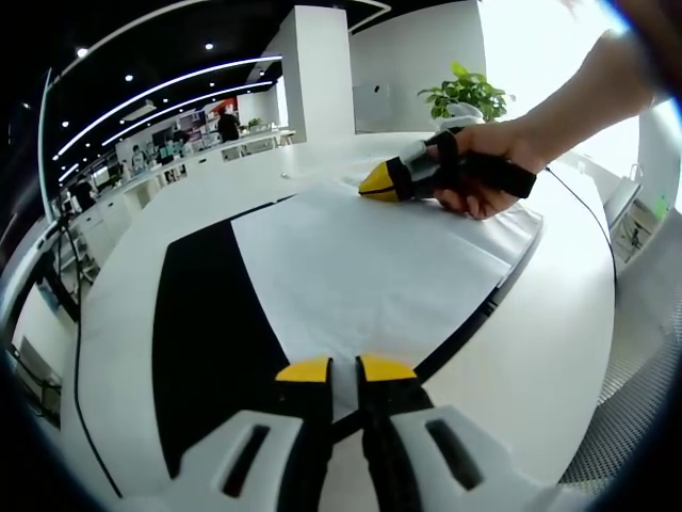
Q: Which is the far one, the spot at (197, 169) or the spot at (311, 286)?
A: The spot at (197, 169).
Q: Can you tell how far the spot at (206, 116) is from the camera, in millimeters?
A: Approx. 3454 millimetres.
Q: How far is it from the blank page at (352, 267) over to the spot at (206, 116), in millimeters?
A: Approx. 5318 millimetres.
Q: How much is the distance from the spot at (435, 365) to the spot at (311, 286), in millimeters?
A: Approx. 109 millimetres.
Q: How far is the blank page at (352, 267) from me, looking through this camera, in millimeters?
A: Approx. 188 millimetres.
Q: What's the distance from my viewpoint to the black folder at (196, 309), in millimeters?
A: Approx. 163 millimetres.
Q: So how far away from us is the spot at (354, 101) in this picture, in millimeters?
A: Approx. 3114 millimetres.
